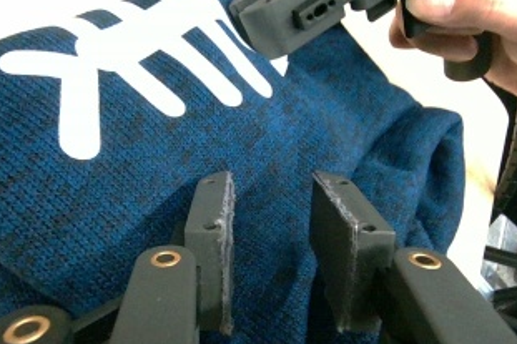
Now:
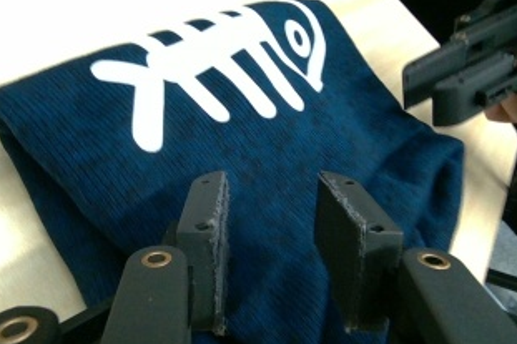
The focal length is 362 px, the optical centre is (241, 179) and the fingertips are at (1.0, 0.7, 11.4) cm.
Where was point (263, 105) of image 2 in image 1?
[226, 93]
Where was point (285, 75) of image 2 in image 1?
[247, 56]
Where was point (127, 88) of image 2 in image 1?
[49, 83]
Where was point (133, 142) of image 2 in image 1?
[60, 151]
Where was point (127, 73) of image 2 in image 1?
[49, 64]
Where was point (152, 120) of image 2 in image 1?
[84, 121]
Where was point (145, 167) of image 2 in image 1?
[79, 182]
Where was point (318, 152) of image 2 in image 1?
[292, 146]
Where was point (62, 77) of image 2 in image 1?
out of view
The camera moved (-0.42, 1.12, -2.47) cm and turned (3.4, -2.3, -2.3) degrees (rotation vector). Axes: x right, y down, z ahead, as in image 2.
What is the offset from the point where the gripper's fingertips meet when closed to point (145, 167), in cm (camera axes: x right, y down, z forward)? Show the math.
In image 1: (79, 182)
Lens distortion: small
Without the rotation = (79, 182) rotated by (-3.4, 2.3, 2.3) degrees = (95, 197)
Parallax in x = 95 - 145 = -50 px
Pixels from centre = 95 - 241 = -146 px
Depth = (focal length · move right - pixels from centre · move ahead) / parallax = (362 · (-0.42) - (-146) · (-2.47)) / (-50) = (-152.04 - 360.62) / (-50) = -512.66 / (-50) = 10.3 cm
Right of the camera = (x - centre x) · depth / focal length = (145 - 241) · 10.3 / 362 = -2.7 cm
Down from the camera = (y - centre y) · depth / focal length = (167 - 179) · 10.3 / 362 = -0.3 cm
From the fingertips = (right, down, depth) - fingertips = (-2.7, -0.3, 10.3) - (1.0, 0.7, 11.4) = (-3.7, -1.0, -1.1) cm
Would closing now pinch that exact spot? maybe
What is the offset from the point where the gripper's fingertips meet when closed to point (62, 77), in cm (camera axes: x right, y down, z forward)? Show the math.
In image 1: out of view, so can't triangulate
Estimated depth ≈ 10.9 cm
Right of the camera = (x - centre x) · depth / focal length = (62 - 241) · 10.9 / 362 = -5.4 cm
Down from the camera = (y - centre y) · depth / focal length = (77 - 179) · 10.9 / 362 = -3.1 cm
From the fingertips = (right, down, depth) - fingertips = (-5.4, -3.1, 10.9) - (1.0, 0.7, 11.4) = (-6.4, -3.8, -0.5) cm
Would closing now pinch that exact spot? no
